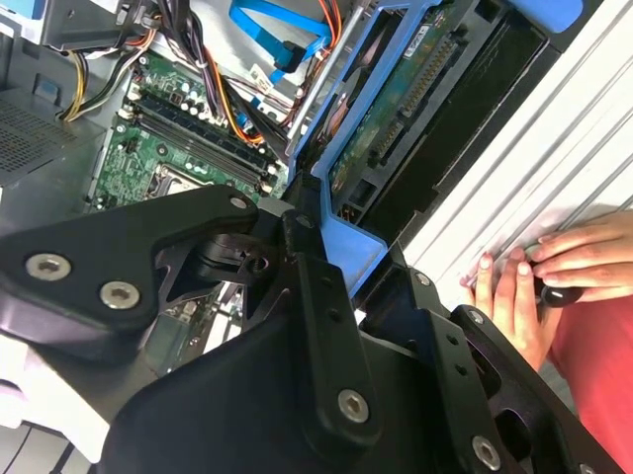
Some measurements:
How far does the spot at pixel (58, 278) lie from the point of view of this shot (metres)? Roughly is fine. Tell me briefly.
It's roughly 0.07 meters from the lens.
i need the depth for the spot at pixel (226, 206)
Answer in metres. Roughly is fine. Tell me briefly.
Around 0.11 meters.
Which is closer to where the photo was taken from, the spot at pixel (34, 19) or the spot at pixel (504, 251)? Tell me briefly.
Looks like the spot at pixel (34, 19).
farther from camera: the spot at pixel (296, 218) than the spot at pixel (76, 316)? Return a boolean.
true
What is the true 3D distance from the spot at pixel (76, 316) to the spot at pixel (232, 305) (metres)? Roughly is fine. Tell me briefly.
Around 0.44 meters, point to point.
